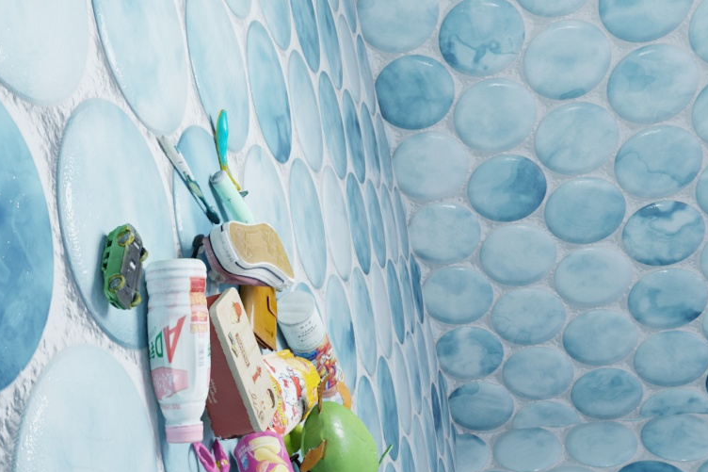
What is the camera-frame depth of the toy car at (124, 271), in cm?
87.0
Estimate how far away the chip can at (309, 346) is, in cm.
147.0
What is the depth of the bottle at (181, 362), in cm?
94.4
